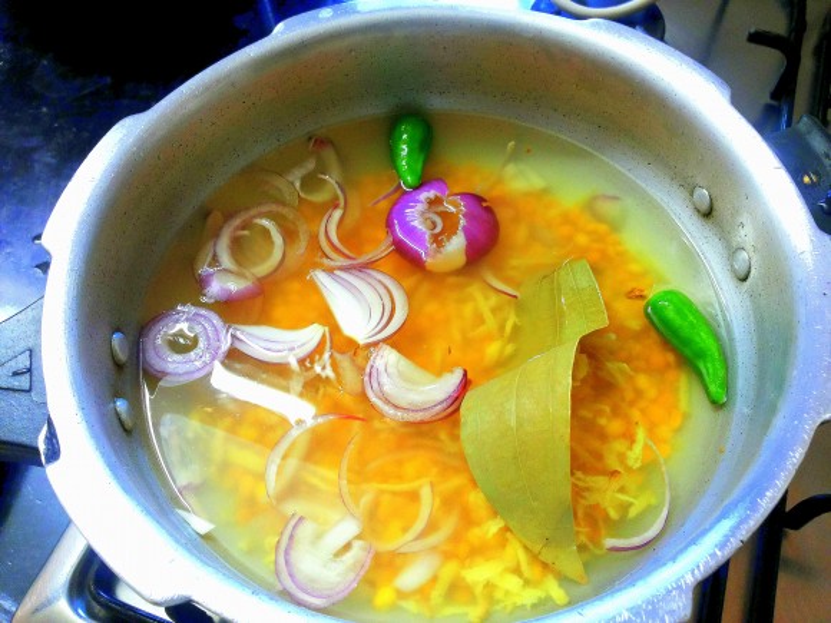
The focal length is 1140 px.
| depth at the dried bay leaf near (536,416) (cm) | 37.5 |
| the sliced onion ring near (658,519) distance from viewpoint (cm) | 39.6 |
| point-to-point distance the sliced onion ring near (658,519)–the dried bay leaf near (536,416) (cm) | 6.2 |
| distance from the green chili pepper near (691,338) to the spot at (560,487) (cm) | 8.9 |
